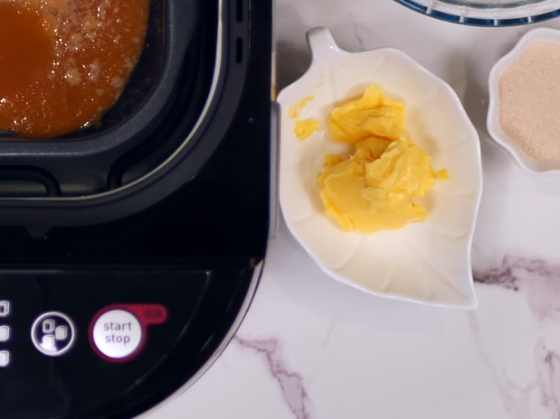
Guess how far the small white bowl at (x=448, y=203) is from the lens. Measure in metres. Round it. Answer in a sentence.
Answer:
From the viewpoint of this photo, the small white bowl at (x=448, y=203) is 0.67 m away.
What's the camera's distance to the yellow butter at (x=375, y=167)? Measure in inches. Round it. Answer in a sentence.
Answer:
Seen from the camera, the yellow butter at (x=375, y=167) lies at a depth of 25 in.
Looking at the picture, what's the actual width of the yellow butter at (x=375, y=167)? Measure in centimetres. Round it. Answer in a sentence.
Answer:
To grasp the yellow butter at (x=375, y=167), the gripper must open about 6 cm.
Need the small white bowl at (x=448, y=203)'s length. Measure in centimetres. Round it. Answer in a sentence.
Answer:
The overall length of the small white bowl at (x=448, y=203) works out to 15 cm.
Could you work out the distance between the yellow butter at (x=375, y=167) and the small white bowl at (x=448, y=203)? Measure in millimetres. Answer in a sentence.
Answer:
The straight-line distance between the yellow butter at (x=375, y=167) and the small white bowl at (x=448, y=203) is 48 mm.
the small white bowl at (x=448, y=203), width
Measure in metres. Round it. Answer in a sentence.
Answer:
The small white bowl at (x=448, y=203) is roughly 0.10 m across.
